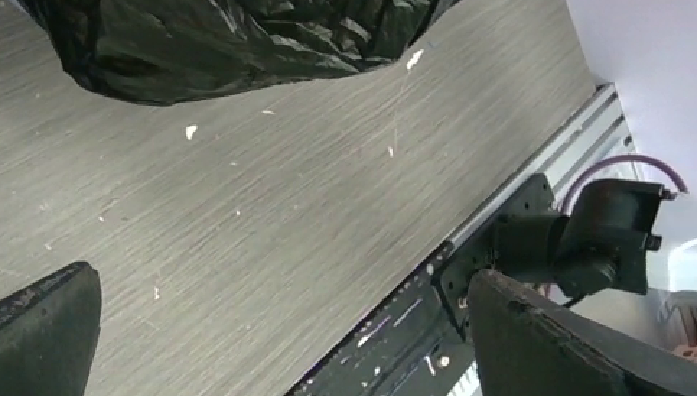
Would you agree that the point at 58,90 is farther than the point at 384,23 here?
Yes

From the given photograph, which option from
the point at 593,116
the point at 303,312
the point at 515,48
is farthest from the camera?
the point at 593,116

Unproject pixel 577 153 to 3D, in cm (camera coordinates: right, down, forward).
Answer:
(25.6, -4.9, 72.7)

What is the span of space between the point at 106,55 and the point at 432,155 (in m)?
0.38

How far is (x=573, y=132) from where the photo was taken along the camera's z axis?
0.72 meters

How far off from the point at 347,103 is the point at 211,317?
201mm

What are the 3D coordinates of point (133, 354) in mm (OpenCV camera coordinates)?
(-130, 95, 366)

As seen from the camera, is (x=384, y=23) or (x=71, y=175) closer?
(x=384, y=23)

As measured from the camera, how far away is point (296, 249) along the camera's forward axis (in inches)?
17.87

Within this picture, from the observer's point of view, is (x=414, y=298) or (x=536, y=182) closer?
(x=414, y=298)

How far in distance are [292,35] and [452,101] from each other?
16.47 inches

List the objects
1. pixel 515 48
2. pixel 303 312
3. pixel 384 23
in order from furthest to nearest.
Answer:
pixel 515 48 > pixel 303 312 > pixel 384 23

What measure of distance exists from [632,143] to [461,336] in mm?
414

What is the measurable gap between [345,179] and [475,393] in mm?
241

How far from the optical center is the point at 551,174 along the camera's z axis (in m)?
0.69

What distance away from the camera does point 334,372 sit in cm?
46.9

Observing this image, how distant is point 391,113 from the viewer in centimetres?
53.1

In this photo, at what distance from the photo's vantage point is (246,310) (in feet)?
1.38

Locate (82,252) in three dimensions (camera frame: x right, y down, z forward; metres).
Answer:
(-0.155, 0.031, 0.349)

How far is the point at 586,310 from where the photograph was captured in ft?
2.30

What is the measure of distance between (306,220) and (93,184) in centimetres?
16.2

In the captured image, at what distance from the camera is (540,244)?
1.818 feet

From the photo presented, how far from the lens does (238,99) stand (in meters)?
0.43
